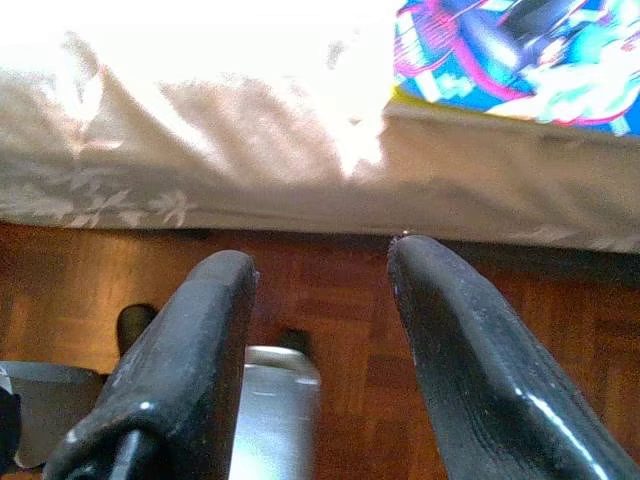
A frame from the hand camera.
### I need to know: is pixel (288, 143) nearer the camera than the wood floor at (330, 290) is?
yes

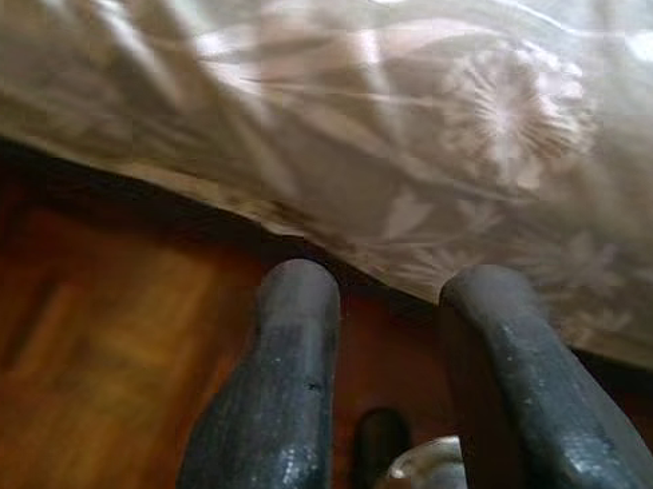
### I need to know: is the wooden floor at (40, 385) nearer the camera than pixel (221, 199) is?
no

